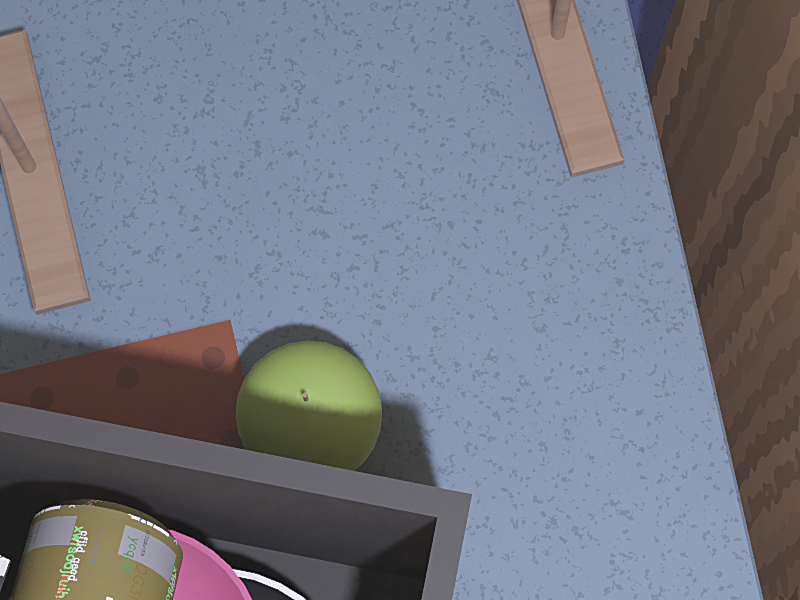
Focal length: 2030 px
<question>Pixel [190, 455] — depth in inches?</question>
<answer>33.6 in</answer>
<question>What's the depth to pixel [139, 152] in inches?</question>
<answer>44.2 in</answer>
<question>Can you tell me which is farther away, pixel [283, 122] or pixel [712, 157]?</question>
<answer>Pixel [712, 157]</answer>
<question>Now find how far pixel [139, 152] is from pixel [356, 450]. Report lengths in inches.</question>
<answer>8.7 in</answer>
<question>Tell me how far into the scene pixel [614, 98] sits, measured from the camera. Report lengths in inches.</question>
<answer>44.5 in</answer>
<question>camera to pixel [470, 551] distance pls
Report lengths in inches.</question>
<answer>41.9 in</answer>
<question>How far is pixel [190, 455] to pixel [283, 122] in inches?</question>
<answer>12.6 in</answer>
